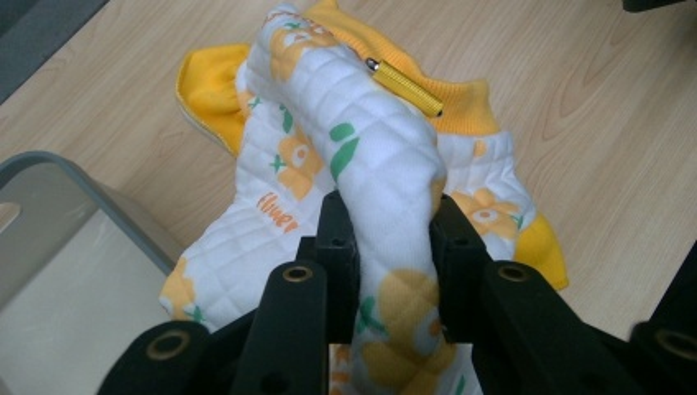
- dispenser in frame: False.
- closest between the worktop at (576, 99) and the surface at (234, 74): The surface at (234, 74).
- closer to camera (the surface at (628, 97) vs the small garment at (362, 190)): The small garment at (362, 190).
